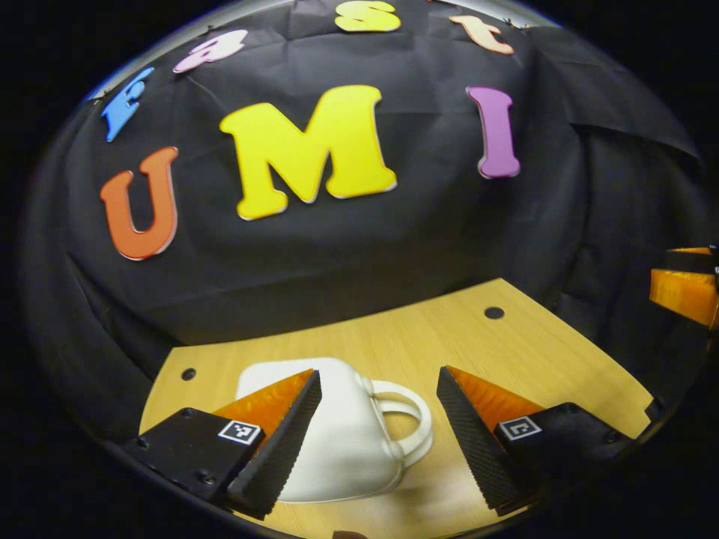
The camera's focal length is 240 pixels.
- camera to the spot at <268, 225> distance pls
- around 46.5 cm
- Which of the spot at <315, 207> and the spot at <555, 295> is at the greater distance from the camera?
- the spot at <555, 295>
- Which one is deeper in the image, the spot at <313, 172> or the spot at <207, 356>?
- the spot at <207, 356>
